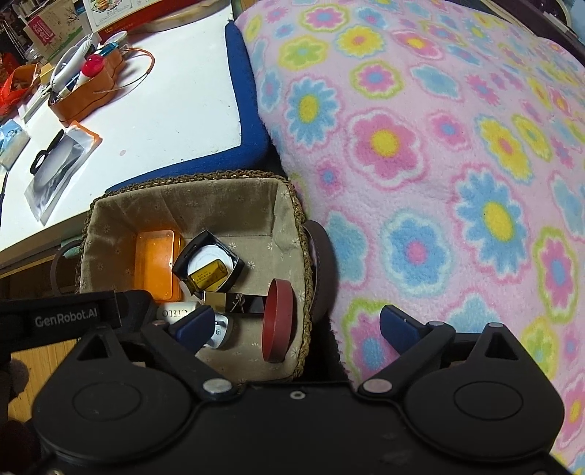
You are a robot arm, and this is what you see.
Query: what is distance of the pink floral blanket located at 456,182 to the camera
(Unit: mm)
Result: 168 mm
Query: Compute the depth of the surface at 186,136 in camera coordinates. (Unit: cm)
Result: 30.3 cm
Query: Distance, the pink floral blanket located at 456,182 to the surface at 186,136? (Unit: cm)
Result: 30.1 cm
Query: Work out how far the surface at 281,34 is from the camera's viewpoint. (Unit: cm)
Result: 27.3 cm
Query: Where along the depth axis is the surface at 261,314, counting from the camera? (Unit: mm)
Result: 280 mm
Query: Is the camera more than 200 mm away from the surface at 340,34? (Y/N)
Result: Y
